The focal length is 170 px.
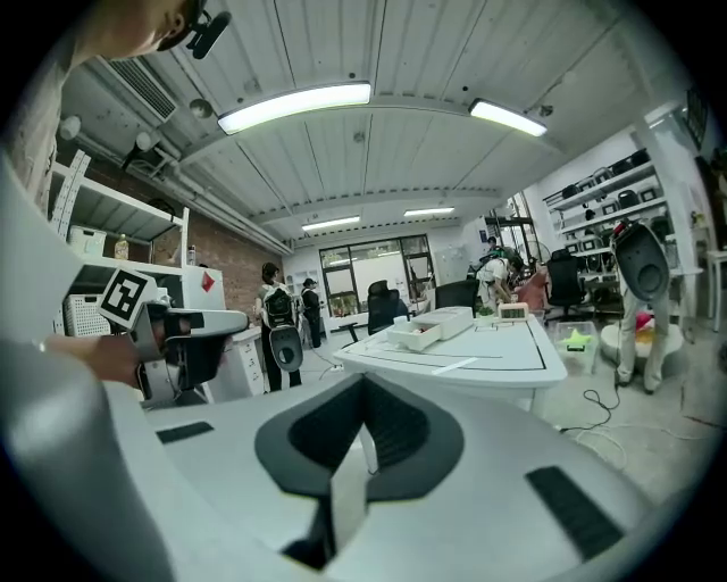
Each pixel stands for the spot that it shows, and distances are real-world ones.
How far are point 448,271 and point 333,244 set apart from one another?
3.29m

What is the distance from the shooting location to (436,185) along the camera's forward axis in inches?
119.71

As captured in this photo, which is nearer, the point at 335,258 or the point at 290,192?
the point at 290,192

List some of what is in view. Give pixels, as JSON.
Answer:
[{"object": "box", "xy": [423, 333]}]

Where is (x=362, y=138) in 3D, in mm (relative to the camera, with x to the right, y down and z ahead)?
(-9, -1839, 1713)

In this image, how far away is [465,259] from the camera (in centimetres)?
454.2

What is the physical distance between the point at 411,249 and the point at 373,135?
337.4 centimetres

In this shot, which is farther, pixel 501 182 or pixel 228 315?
pixel 501 182

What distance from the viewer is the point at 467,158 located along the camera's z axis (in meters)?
2.17

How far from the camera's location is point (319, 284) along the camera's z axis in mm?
4618

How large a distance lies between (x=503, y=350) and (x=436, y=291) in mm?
1115

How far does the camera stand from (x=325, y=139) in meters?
1.65

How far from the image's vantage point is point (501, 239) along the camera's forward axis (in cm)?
511.0

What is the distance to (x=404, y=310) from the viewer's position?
8.584 ft

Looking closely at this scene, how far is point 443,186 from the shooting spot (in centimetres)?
308.6

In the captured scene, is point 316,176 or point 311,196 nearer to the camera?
point 316,176

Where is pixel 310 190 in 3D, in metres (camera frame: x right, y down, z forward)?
(-0.909, -1.675, 2.648)

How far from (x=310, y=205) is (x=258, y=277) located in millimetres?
1890
